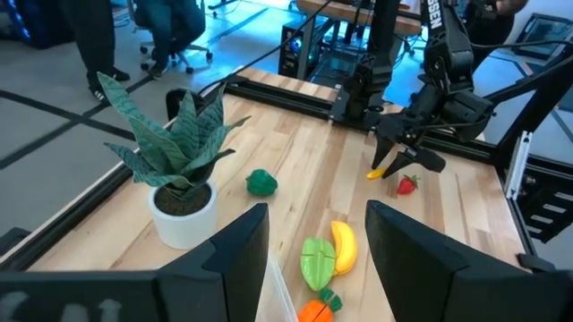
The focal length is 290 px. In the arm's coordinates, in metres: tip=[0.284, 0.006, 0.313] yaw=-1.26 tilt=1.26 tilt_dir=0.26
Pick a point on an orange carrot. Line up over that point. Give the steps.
Orange carrot: at (313, 309)
Where the gripper would land: below the picture
Offset right in the picture ~ 0.065 m
Offset up in the picture ~ 0.099 m
Picture right, in the arm's axes = (cos(yaw), sin(yaw)) = (cos(-1.26), sin(-1.26)) = (0.306, -0.952)
Picture up, in the arm's axes = (-sin(yaw), cos(yaw)) = (0.952, 0.306)
Move = offset right * picture right + offset up * picture up = 0.065 * (0.306, -0.952) + 0.099 * (0.952, 0.306) = (0.114, -0.032) m
Goal = tip + move = (0.284, 0.006) + (0.114, -0.032) = (0.398, -0.026) m
Length of the move = sqrt(0.114**2 + (-0.032)**2) = 0.118 m
Lined up to begin with (within 0.02 m)? 0.118 >= 0.02, so no
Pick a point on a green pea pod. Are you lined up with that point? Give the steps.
Green pea pod: at (319, 254)
Where the gripper would land: below the picture
Offset right in the picture ~ 0.077 m
Offset up in the picture ~ 0.177 m
Picture right, in the arm's axes = (cos(yaw), sin(yaw)) = (cos(-1.26), sin(-1.26)) = (0.306, -0.952)
Picture up, in the arm's axes = (-sin(yaw), cos(yaw)) = (0.952, 0.306)
Move = offset right * picture right + offset up * picture up = 0.077 * (0.306, -0.952) + 0.177 * (0.952, 0.306) = (0.192, -0.019) m
Goal = tip + move = (0.284, 0.006) + (0.192, -0.019) = (0.476, -0.013) m
Length of the move = sqrt(0.192**2 + (-0.019)**2) = 0.193 m
Lined up (within 0.02 m)? 0.193 >= 0.02, so no
